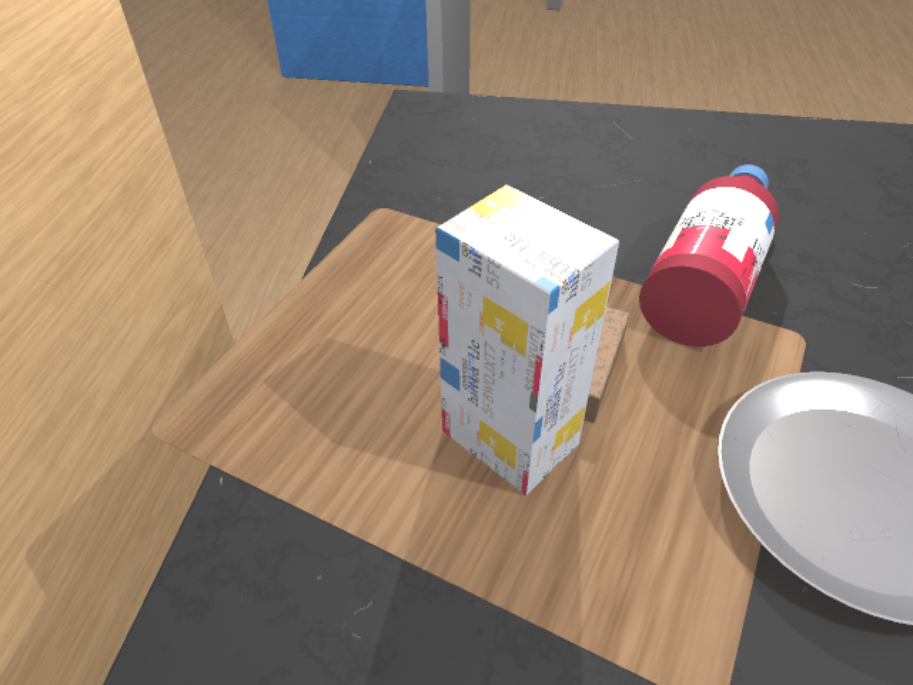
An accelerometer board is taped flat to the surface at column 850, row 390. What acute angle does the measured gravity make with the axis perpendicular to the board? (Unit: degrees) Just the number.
32
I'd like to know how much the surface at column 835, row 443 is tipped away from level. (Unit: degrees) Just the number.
0
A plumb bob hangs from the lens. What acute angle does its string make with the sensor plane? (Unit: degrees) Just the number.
45
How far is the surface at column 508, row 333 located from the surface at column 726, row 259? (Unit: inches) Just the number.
7.7
